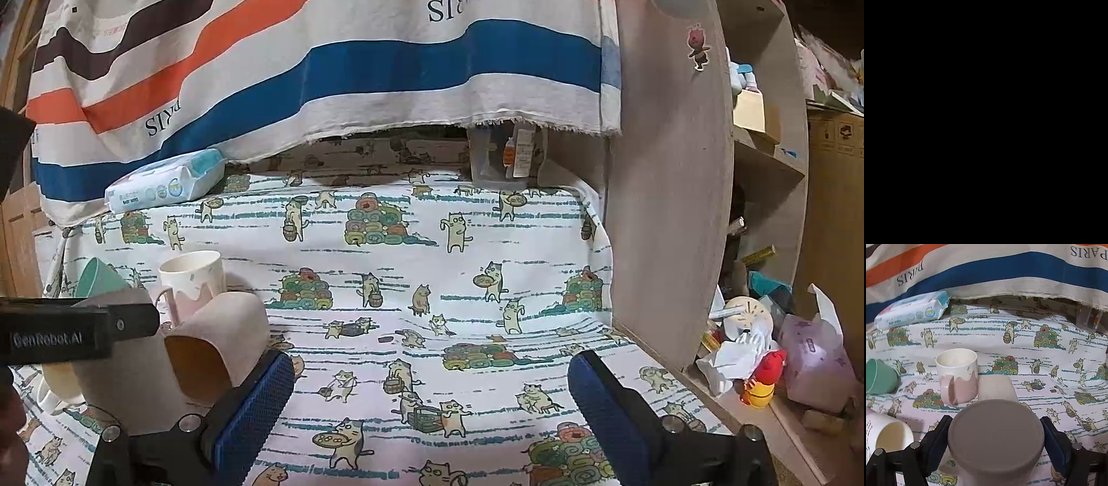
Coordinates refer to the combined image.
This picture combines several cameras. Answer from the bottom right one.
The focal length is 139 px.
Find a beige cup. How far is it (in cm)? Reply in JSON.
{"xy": [998, 388], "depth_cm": 22.9}
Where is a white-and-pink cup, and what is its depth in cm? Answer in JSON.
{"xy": [885, 433], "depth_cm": 13.6}
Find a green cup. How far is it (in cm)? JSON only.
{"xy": [877, 377], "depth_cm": 24.6}
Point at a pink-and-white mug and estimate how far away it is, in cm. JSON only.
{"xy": [957, 379], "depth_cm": 24.1}
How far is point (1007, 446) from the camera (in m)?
0.084
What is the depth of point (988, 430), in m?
0.096
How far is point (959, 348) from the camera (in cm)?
29.0
